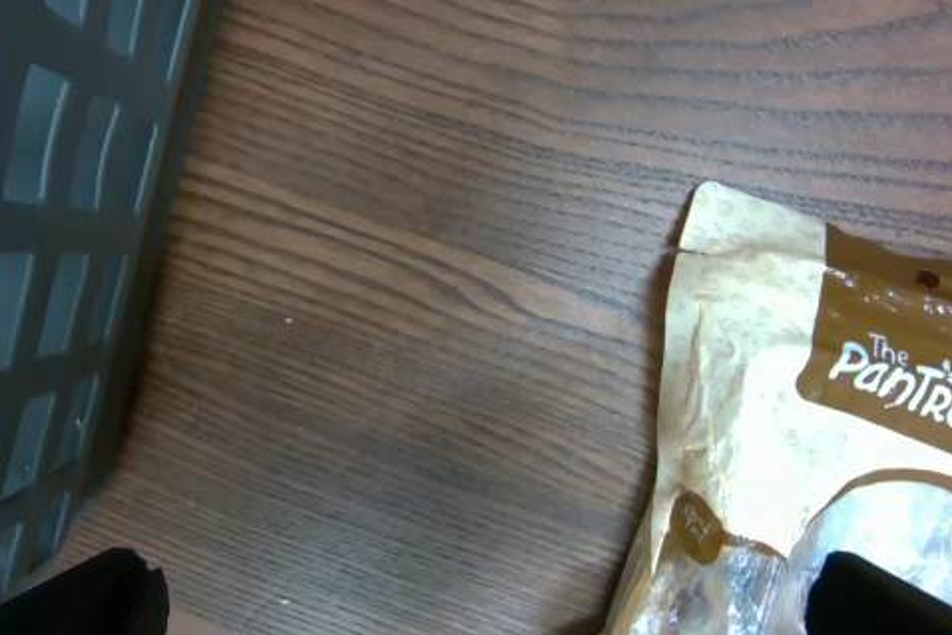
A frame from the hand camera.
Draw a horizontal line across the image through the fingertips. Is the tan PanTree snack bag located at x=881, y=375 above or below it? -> above
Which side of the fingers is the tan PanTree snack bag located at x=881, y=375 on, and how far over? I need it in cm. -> 12.6 centimetres to the right
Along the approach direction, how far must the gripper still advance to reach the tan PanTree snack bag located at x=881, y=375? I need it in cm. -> 10.0 centimetres
